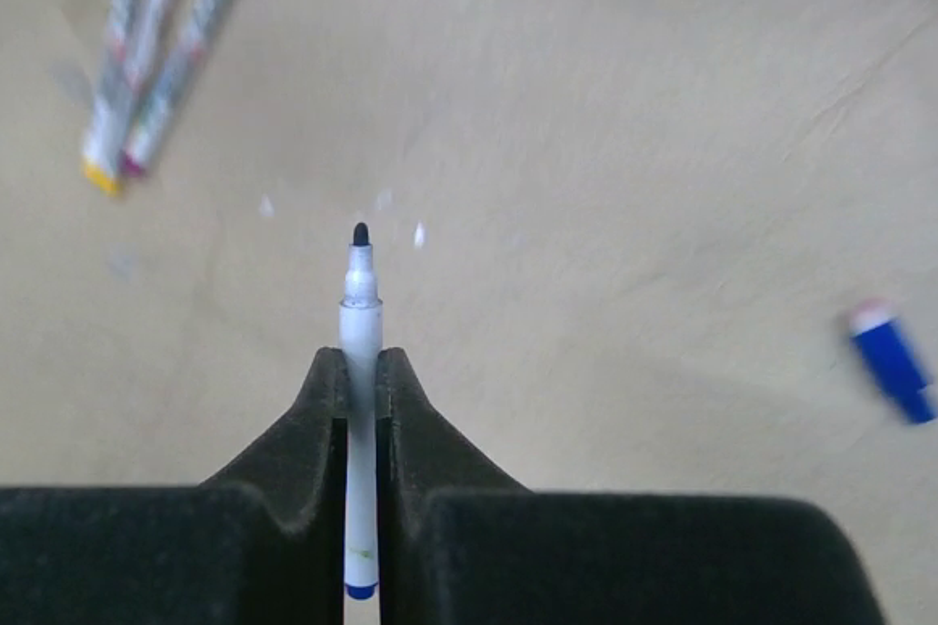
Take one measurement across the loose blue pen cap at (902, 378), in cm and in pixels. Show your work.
Actual span ≈ 4.1 cm
Opposite edges: (859, 306), (927, 420)
Span in the image = √((927 − 859)² + (420 − 306)²) = 133 px
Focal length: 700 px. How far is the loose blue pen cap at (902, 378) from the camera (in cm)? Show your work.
Distance = focal length × actual span / span in the image = 700 × 4.1 / 133 = 21.6 cm
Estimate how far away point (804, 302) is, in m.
0.236
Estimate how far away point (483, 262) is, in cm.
27.5
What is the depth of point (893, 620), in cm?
22.7
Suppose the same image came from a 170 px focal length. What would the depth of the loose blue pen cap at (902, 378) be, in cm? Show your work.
Distance = focal length × actual span / span in the image = 170 × 4.1 / 133 = 5.2 cm
